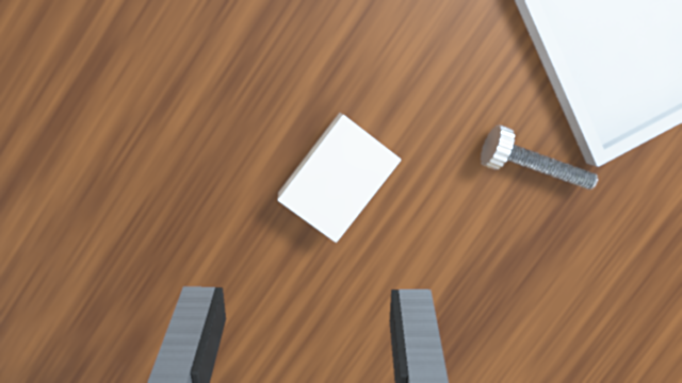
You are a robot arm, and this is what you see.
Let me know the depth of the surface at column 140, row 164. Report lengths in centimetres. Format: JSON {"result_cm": 26.9}
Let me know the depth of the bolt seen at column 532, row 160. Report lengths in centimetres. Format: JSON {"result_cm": 27.0}
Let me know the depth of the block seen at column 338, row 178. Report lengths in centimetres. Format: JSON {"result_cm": 26.0}
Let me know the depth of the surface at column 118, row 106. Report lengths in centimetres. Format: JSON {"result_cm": 26.4}
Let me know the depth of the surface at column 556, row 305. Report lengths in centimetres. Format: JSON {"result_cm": 29.9}
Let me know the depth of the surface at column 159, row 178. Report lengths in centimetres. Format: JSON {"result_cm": 27.1}
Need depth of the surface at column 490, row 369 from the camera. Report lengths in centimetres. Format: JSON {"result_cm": 30.2}
